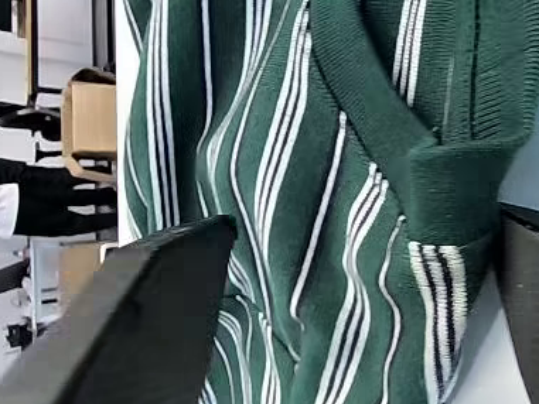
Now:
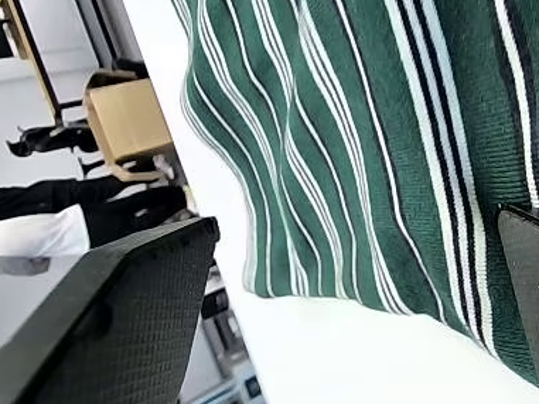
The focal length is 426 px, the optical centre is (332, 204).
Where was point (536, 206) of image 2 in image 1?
moved
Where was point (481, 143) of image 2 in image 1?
moved
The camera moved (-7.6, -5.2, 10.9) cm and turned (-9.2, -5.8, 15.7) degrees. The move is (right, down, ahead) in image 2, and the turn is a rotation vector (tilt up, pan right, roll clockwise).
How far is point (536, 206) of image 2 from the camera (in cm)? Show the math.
Same point in image 1: it moved, so can't triangulate
Depth ≈ 9.3 cm
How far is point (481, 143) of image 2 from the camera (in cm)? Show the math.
Same point in image 1: it moved, so can't triangulate
Depth ≈ 10.1 cm
